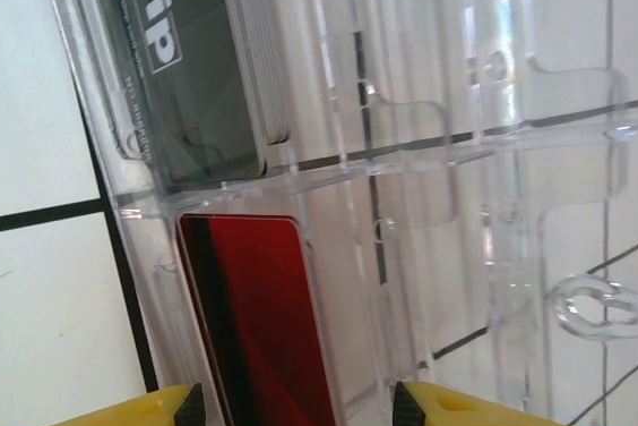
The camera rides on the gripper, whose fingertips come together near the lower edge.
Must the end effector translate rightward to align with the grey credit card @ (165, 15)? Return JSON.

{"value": false}

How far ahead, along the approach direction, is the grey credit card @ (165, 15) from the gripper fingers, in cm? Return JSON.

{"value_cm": 4.2}

